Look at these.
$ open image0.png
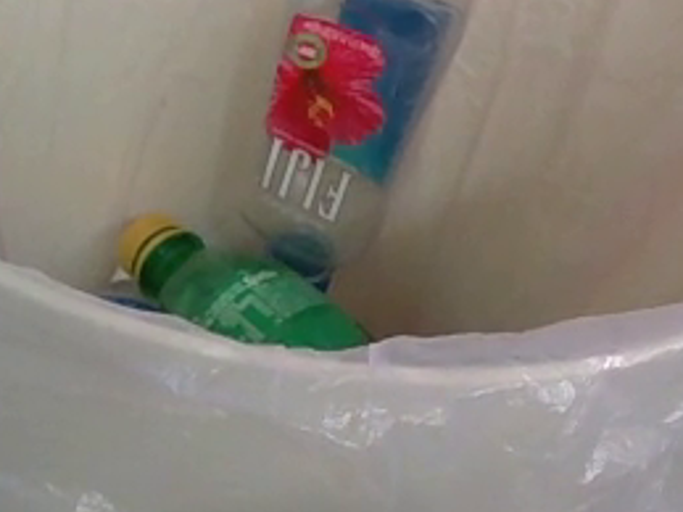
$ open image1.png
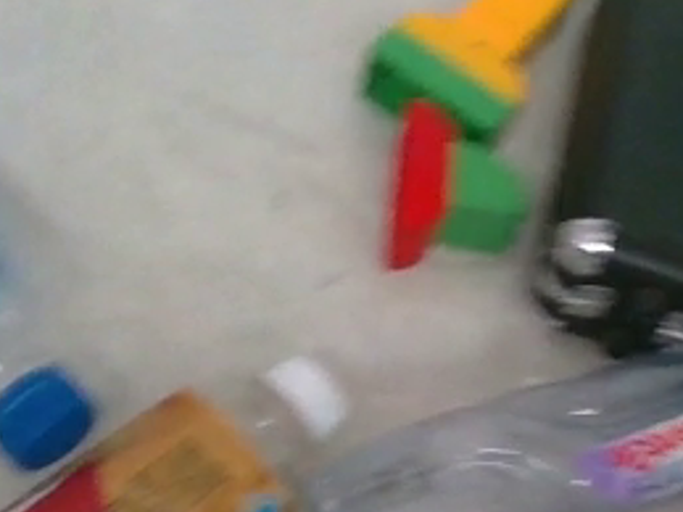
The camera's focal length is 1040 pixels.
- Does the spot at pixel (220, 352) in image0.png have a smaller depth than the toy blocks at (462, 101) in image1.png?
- Yes.
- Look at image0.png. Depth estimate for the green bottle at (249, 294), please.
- Approx. 391 mm.
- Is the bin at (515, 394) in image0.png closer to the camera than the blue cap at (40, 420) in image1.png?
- Yes.
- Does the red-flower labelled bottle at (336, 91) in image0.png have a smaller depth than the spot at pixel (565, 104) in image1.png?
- Yes.
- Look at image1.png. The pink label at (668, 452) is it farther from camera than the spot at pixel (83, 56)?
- No.
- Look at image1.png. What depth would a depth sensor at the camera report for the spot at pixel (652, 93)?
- Approx. 407 mm.
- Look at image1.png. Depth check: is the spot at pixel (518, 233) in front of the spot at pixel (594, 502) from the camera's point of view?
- No.
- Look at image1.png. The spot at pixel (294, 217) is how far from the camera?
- Approx. 434 mm.
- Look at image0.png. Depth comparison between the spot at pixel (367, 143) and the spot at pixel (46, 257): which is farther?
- The spot at pixel (46, 257).
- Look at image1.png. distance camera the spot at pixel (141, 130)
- Approx. 446 mm.
